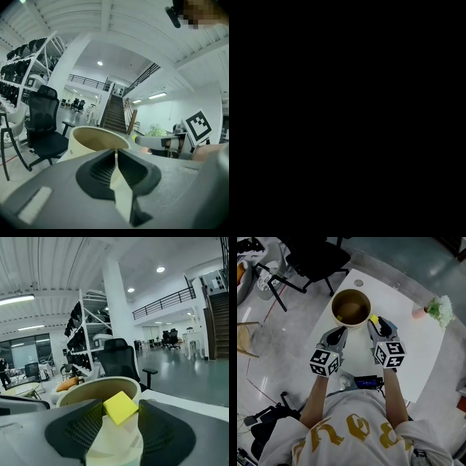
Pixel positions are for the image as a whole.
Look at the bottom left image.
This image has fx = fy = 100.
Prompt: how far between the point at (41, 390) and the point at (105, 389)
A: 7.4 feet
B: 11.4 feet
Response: B

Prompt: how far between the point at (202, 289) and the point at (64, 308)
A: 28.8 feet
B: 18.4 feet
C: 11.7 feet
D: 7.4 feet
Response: B

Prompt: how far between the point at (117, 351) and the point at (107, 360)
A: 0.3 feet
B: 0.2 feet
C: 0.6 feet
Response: C

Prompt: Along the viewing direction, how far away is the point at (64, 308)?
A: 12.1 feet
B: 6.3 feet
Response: A

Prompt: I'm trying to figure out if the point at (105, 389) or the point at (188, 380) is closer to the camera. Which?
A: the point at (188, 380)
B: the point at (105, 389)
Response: B

